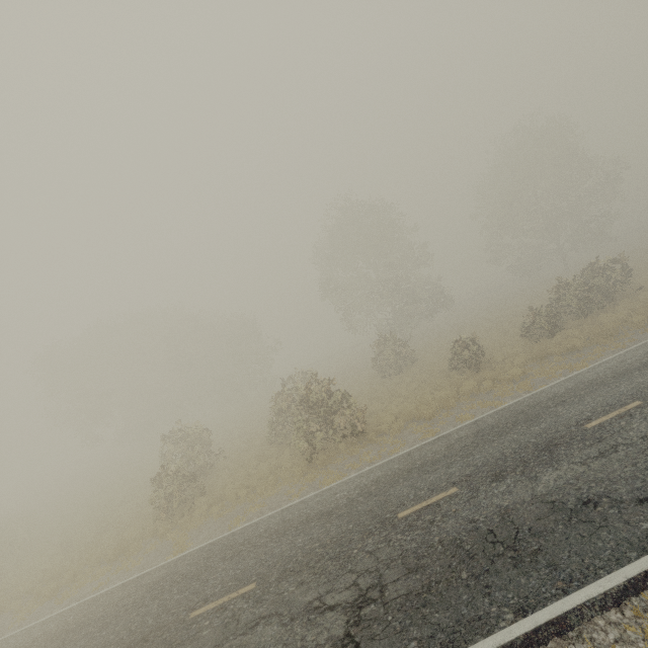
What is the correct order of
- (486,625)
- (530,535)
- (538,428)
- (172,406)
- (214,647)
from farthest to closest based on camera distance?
1. (172,406)
2. (538,428)
3. (214,647)
4. (530,535)
5. (486,625)

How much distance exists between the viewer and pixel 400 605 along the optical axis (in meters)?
6.21

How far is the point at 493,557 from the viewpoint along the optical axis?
6.40 meters

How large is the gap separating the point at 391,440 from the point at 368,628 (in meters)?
8.44

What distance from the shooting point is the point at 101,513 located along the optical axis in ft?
70.2

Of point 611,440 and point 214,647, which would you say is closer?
point 214,647

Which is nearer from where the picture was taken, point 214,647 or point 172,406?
point 214,647

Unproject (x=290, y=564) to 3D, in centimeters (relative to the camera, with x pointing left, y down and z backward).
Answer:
(90, 636, -857)

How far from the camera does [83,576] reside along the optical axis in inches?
532

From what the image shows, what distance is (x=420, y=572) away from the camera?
6.73 m

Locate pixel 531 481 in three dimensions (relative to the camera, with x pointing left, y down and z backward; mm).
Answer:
(-5070, 3855, -7934)

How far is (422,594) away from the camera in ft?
20.5

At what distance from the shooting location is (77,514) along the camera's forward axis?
22.9 metres

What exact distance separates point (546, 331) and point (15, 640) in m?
27.1

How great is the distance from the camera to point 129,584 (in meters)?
11.1

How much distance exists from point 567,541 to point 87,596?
15.5m

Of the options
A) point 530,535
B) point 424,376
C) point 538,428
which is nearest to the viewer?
point 530,535

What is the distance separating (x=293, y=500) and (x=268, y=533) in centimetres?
206

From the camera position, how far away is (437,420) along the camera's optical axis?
14266 mm

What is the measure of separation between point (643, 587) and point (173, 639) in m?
9.55
